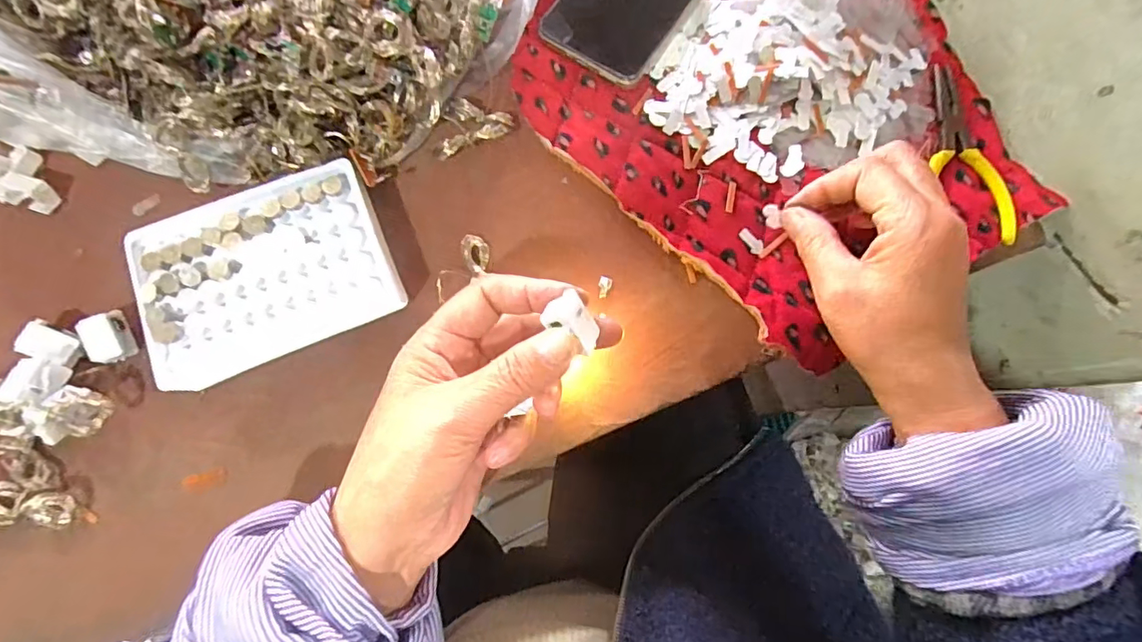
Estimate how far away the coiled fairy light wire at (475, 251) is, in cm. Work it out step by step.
Edges: (475, 234), (475, 273)
Physical size ~ 2.4 cm
Size in the image = 273 - 234 = 39 px
Focal length ~ 530 px
Depth = focal length * physical size / size in the image = 530 * 2.4 / 39 = 32.6 cm
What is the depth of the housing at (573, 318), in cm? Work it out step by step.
Edges: (543, 309), (597, 344)
Physical size ~ 2.9 cm
Size in the image = sqrt((597 - 543)**2 + (344 - 309)**2) = 64 px
Depth = focal length * physical size / size in the image = 530 * 2.9 / 64 = 24.0 cm
